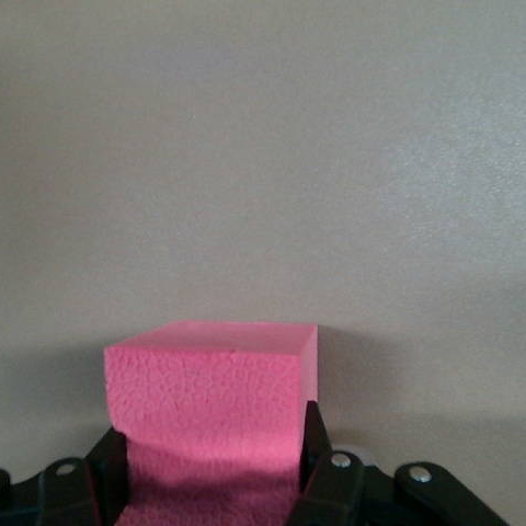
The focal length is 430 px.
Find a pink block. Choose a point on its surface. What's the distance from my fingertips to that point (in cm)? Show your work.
Where the fingertips would meet: at (222, 419), depth ~ 16.4 cm
Pink block: at (207, 397), depth ~ 11.6 cm
Forward = object depth - fingertip depth = 11.6 - 16.4 = -4.8 cm
Right of the fingertips ~ -0.1 cm
Down from the fingertips ~ -2.3 cm
Straight-line distance = sqrt(forward**2 + right**2 + down**2) = sqrt((-4.8)**2 + (-0.1)**2 + (-2.3)**2) = 5.3 cm
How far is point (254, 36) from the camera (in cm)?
17.8
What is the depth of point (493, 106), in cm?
15.8
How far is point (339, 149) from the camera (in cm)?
17.0
